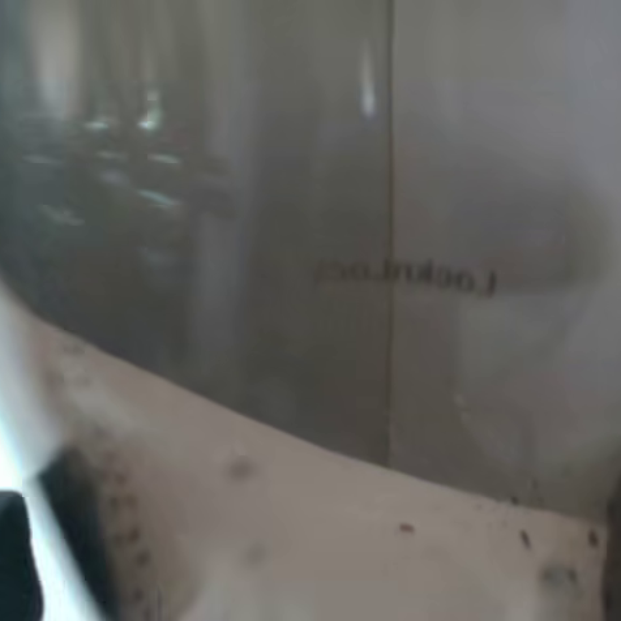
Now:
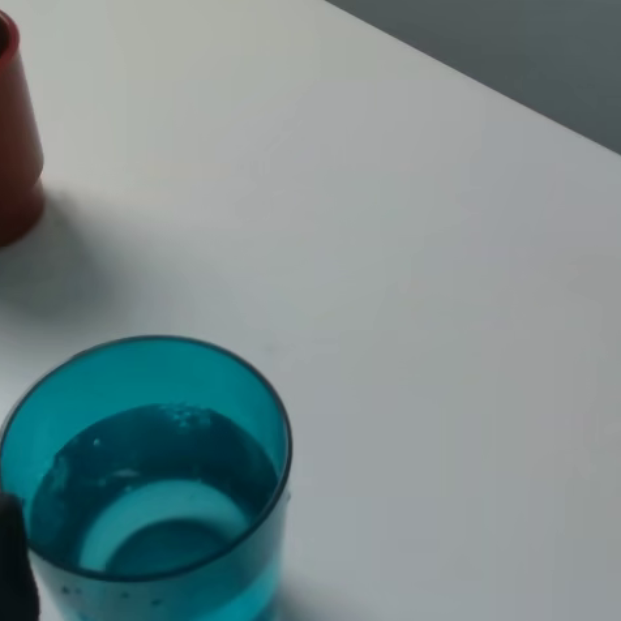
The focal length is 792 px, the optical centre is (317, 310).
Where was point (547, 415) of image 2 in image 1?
out of view
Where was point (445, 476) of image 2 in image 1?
out of view
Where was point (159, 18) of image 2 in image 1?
out of view
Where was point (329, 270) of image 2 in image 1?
out of view
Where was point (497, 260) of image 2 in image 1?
out of view
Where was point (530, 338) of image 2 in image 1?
out of view
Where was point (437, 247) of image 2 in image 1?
out of view
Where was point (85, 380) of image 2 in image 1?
out of view
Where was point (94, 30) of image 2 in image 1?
out of view
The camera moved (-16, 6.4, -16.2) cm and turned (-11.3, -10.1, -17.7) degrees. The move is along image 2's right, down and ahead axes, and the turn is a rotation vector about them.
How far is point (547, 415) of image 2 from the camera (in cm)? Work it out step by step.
In image 1: out of view, so can't triangulate
Estimated depth: about 32.1 cm
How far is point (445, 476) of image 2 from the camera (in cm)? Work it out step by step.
In image 1: out of view, so can't triangulate
Estimated depth: about 29.8 cm
